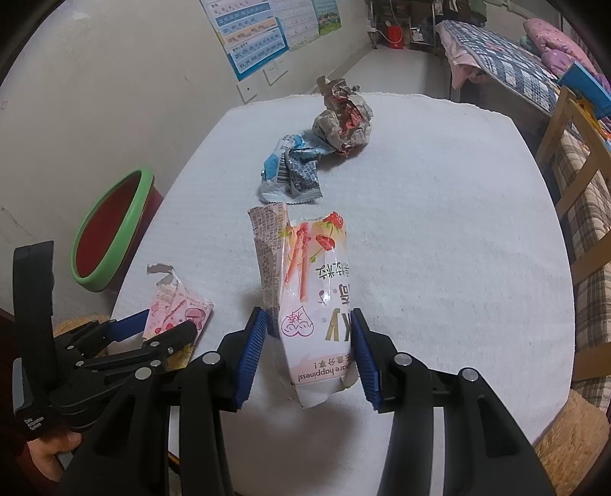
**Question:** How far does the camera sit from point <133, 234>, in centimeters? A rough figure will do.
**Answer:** About 27 cm.

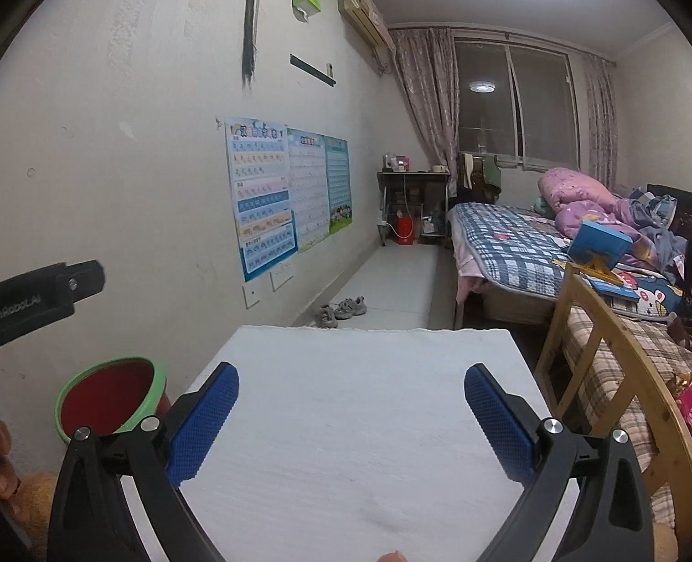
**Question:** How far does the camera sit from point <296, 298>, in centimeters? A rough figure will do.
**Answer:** About 132 cm.

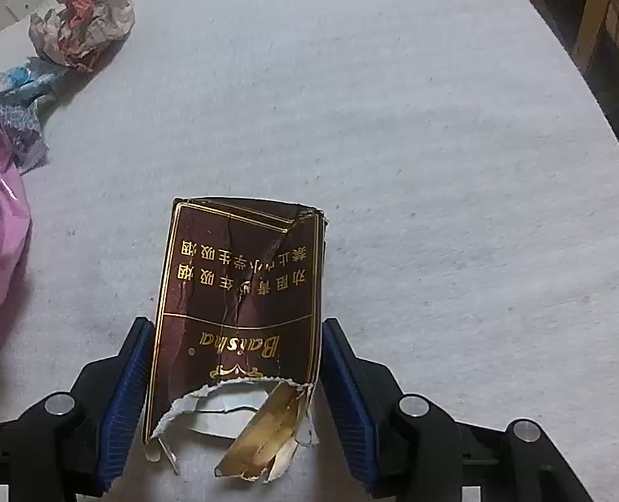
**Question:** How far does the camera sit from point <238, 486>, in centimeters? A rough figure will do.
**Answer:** About 12 cm.

